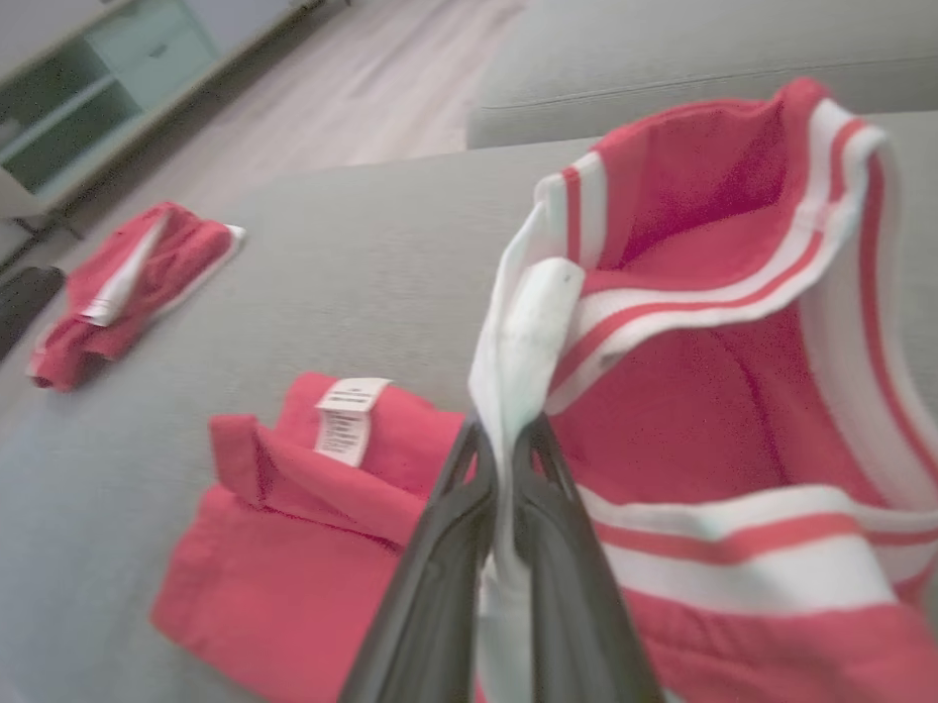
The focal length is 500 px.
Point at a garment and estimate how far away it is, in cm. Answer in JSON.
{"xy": [172, 246], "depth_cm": 43.3}
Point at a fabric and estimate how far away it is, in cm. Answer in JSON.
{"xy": [625, 44], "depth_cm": 51.4}
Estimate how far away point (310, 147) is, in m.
1.577
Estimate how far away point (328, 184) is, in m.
0.492
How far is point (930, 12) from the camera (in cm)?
40.7
